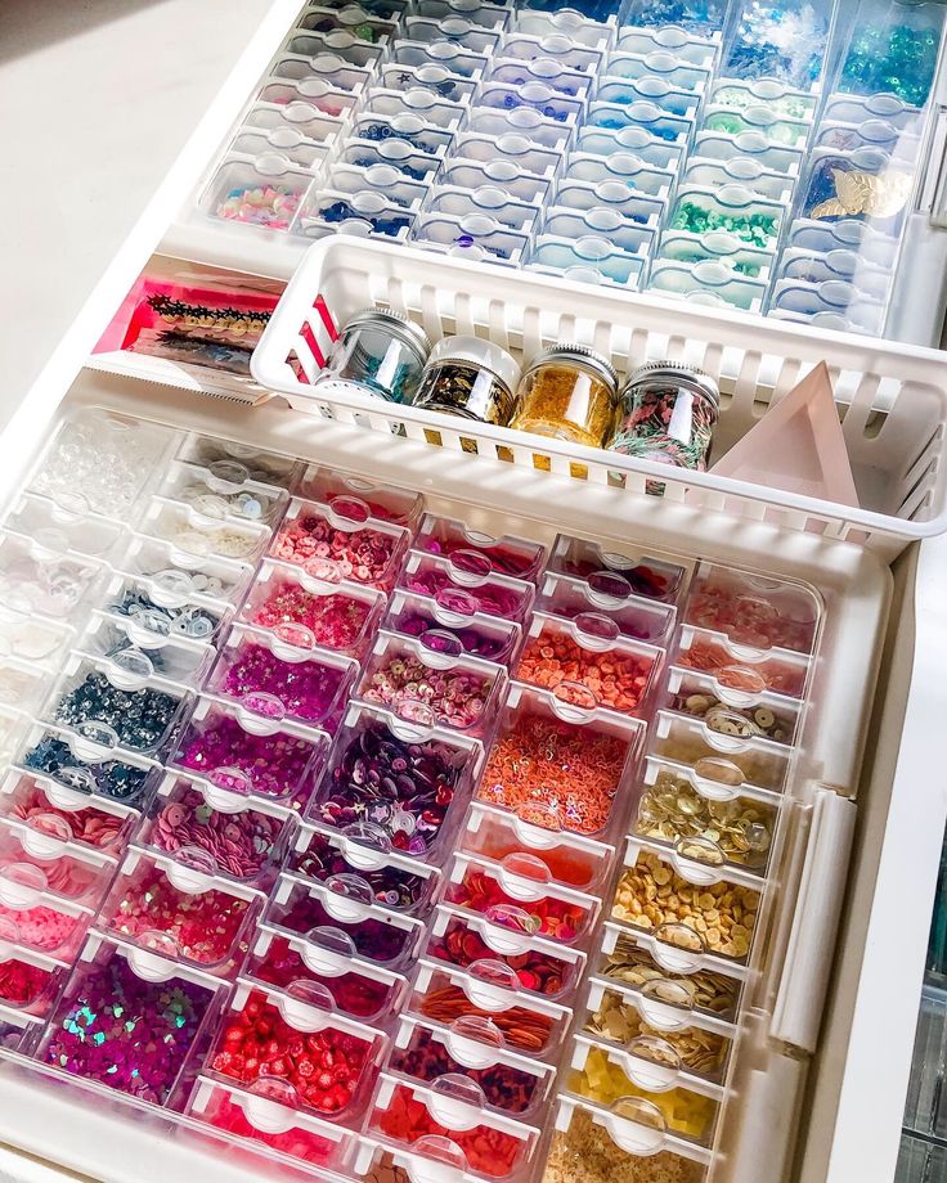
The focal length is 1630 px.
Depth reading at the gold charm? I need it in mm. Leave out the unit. 701
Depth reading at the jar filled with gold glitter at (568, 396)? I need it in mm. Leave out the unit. 640
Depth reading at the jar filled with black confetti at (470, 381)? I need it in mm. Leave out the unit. 643
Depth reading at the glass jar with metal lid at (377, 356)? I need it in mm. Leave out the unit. 660
